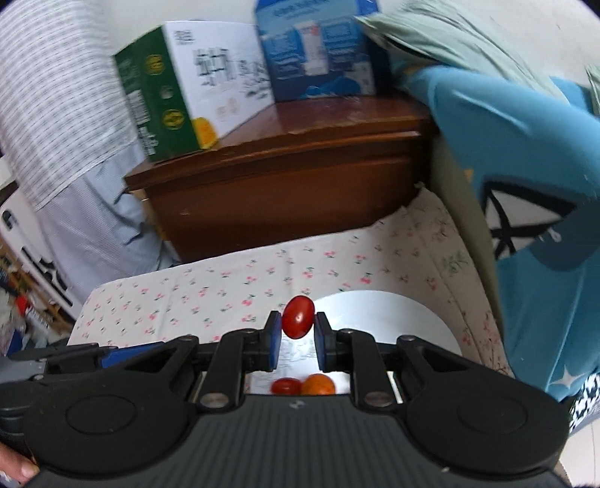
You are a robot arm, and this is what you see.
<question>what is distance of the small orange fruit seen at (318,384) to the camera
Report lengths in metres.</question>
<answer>0.225 m.</answer>
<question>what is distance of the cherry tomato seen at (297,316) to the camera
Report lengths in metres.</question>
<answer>0.141 m.</answer>
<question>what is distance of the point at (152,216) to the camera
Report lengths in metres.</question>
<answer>0.630 m.</answer>
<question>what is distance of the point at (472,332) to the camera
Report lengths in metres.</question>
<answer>0.215 m.</answer>
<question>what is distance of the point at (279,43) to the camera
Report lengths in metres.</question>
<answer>0.463 m.</answer>
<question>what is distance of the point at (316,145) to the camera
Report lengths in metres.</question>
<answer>0.333 m.</answer>
